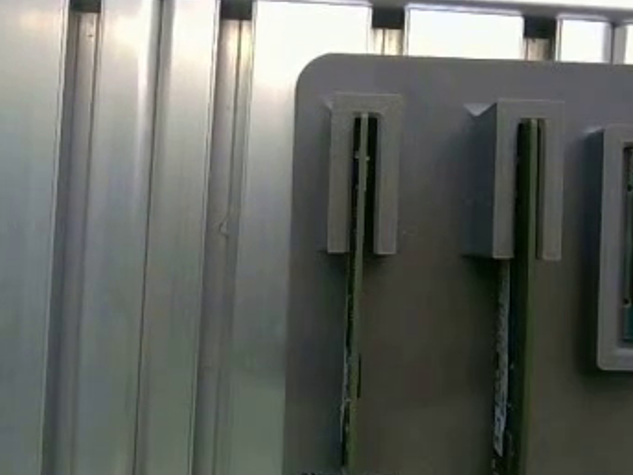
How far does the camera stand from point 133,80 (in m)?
0.189

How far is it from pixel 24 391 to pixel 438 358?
0.108 meters

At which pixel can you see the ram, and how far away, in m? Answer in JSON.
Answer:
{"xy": [357, 277], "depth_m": 0.158}

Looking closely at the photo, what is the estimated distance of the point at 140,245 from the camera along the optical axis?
189mm

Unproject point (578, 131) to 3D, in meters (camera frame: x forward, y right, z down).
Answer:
(0.182, 0.066, -0.027)

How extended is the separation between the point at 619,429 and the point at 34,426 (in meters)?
0.150

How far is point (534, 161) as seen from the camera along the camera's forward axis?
0.507 ft

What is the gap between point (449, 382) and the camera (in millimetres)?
181

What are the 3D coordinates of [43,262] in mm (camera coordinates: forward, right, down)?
(189, -72, 7)

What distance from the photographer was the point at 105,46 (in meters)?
0.190

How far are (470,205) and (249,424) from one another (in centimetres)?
7.9

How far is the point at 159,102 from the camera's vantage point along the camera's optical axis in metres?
0.190

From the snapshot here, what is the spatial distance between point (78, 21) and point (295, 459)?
128mm

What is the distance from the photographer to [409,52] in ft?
0.616

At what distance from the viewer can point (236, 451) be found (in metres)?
0.187
